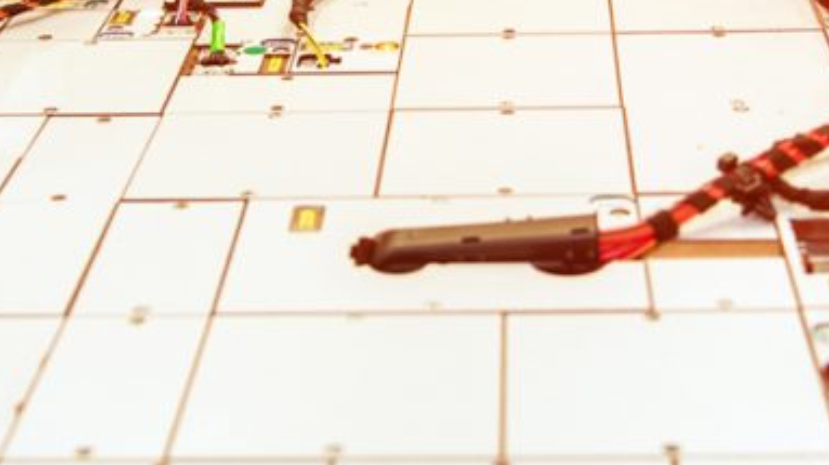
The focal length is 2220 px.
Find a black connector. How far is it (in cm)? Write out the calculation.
Pixel: (488, 245)
Edges: (351, 251), (600, 241)
Size in pixels = √((600 − 351)² + (251 − 241)²) = 249 px
Actual size ≈ 11.6 cm
Depth = focal length × actual size / size in pixels = 2220 × 11.6 / 249 = 103.4 cm
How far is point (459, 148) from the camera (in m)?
1.138
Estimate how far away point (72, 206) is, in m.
1.099
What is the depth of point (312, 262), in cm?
104.6
